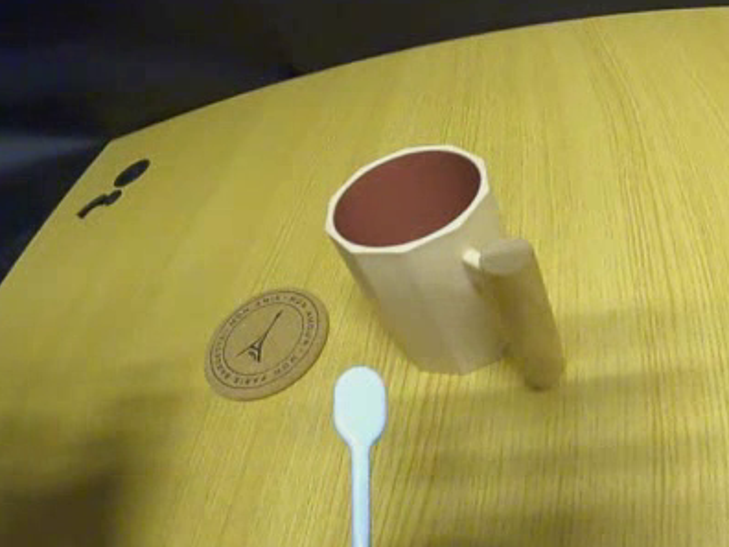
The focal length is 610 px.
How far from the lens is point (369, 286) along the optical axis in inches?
10.61

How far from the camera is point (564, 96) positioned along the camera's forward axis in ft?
1.492

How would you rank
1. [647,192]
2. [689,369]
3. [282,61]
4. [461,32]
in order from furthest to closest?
[282,61], [461,32], [647,192], [689,369]

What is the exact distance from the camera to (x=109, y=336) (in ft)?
1.465

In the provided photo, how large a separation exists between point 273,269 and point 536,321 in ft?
0.795

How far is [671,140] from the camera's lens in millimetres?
369

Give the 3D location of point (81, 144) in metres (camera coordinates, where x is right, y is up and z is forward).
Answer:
(-0.417, 0.227, 0.803)

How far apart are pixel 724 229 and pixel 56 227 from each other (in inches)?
27.66

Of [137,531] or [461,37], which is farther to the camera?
[461,37]

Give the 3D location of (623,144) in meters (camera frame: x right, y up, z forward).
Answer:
(0.180, 0.106, 0.384)

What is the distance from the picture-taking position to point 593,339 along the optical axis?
11.05 inches

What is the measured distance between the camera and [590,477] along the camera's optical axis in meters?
0.229

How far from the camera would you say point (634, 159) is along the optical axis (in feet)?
1.211

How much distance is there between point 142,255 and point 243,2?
12.76 inches

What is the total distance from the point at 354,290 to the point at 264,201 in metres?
0.171

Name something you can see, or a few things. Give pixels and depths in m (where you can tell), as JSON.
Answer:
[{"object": "pale blue toothbrush", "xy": [358, 461]}, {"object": "round cork coaster", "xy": [266, 343], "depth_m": 0.369}, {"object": "beige cup", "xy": [426, 249], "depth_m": 0.236}]

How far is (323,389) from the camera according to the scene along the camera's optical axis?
32.4cm

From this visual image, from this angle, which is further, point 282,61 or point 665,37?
point 282,61
